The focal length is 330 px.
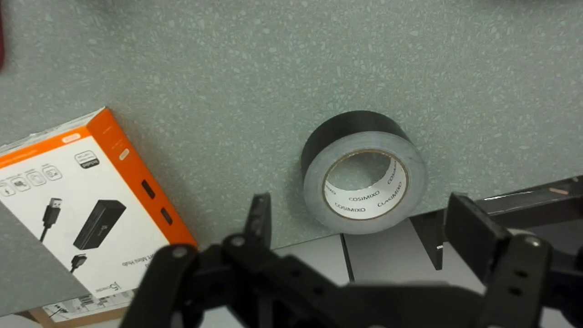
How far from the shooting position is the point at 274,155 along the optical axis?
35.6 centimetres

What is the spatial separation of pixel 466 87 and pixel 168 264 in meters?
0.318

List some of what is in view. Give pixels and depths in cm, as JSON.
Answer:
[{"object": "tape", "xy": [350, 124], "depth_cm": 30.9}]

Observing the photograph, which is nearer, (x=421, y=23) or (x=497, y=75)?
(x=421, y=23)

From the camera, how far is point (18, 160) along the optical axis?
0.305 meters

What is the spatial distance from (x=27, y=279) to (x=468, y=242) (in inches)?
21.31

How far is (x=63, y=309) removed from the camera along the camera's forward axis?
72.2 cm

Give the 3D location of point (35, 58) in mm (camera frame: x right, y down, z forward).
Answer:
(-233, -97, 302)

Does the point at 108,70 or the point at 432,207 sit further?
the point at 432,207

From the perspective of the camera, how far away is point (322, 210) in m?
0.332

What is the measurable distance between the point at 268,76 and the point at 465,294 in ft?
0.859

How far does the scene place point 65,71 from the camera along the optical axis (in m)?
0.309

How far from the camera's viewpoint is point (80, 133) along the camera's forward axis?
29.3 cm

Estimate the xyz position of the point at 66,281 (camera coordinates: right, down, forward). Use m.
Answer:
(-0.305, 0.157, 0.451)

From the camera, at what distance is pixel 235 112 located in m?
0.331

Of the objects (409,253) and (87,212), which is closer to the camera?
(87,212)

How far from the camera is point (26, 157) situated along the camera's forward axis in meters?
0.303

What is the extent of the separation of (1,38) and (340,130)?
31.0 cm
